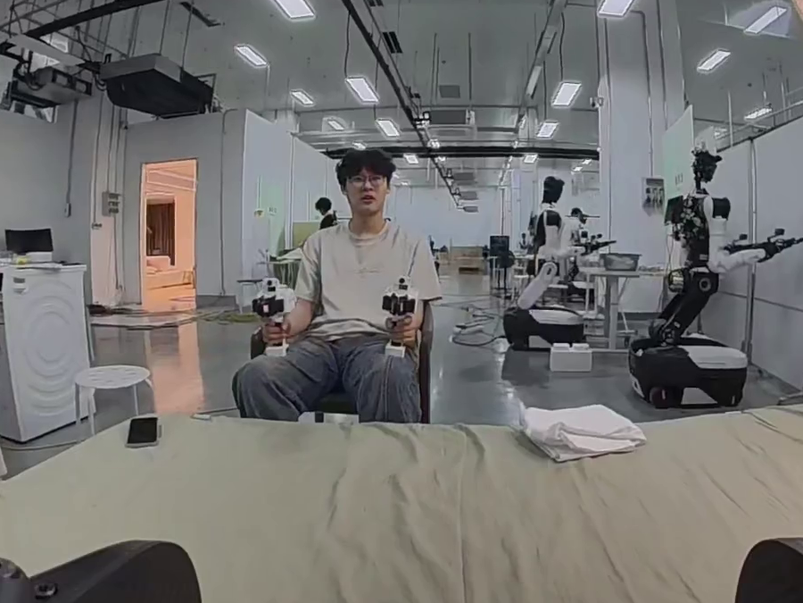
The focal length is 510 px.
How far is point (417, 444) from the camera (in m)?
1.090
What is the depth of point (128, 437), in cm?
99.7
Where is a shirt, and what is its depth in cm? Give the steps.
Location: (351, 271)
Opposite edges: (362, 237), (373, 334)
Size in pixels = sqrt((373 - 362)^2 + (334 - 237)^2) = 98 px
True size: about 30.5 cm
Distance = focal length * true size / size in pixels = 510 * 30.5 / 98 = 158.7 cm
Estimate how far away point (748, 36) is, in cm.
659.2
